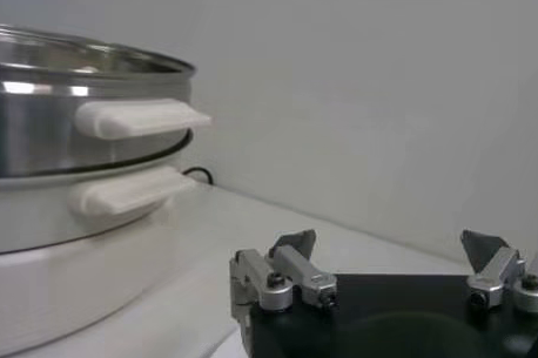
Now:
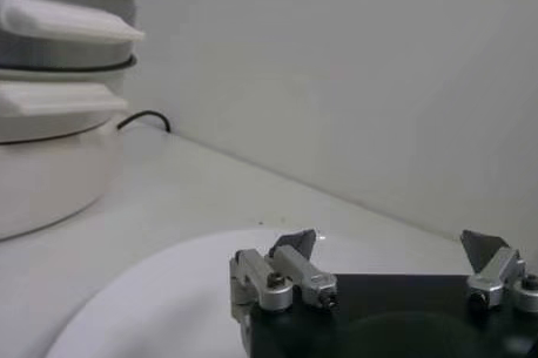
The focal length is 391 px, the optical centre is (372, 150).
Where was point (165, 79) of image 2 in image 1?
[203, 133]
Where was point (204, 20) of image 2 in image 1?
[239, 75]
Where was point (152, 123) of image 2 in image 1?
[193, 177]
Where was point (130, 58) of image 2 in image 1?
[188, 132]
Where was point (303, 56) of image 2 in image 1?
[339, 103]
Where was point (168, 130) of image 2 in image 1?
[211, 183]
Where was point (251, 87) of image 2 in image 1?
[289, 136]
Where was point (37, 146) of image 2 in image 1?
[116, 233]
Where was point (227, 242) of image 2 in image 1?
hidden
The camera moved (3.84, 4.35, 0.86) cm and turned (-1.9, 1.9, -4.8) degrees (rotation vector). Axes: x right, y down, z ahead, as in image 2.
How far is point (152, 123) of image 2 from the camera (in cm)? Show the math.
Same point in image 1: (193, 177)
Lens distortion: small
Without the rotation = (193, 177) rotated by (1.9, -1.9, 4.8) degrees = (176, 149)
Parallax in y = 149 - 123 = 26 px
Pixels from centre = 149 - 150 = -1 px
Depth = (focal length * move down - pixels from centre * move ahead) / parallax = (391 * 4.35 - (-1) * 0.86) / 26 = (1700.85 - (-0.86)) / 26 = 1701.71 / 26 = 65.5 cm
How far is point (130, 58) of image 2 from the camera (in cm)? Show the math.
Same point in image 1: (188, 132)
Lens distortion: small
Without the rotation = (188, 132) rotated by (1.9, -1.9, 4.8) degrees = (174, 102)
Parallax in x = 174 - 130 = 44 px
Pixels from centre = 174 - 372 = -198 px
Depth = (focal length * move right - pixels from centre * move ahead) / parallax = (391 * 3.84 - (-198) * 0.86) / 44 = (1501.44 - (-170.28)) / 44 = 1671.72 / 44 = 38.0 cm
